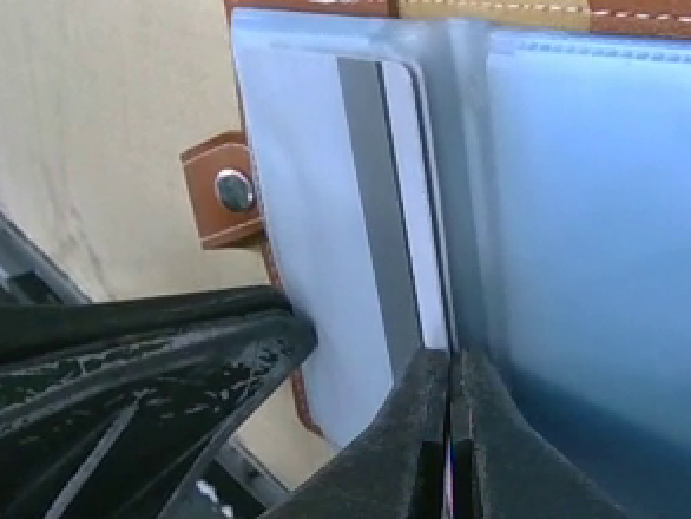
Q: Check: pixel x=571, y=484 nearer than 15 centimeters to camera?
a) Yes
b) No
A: a) Yes
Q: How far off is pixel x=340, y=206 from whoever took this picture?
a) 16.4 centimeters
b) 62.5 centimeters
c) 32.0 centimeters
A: a) 16.4 centimeters
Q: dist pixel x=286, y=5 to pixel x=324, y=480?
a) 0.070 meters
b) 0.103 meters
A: b) 0.103 meters
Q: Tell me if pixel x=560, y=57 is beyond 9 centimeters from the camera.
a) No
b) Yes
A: b) Yes
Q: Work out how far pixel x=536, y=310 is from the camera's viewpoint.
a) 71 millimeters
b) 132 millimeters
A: b) 132 millimeters
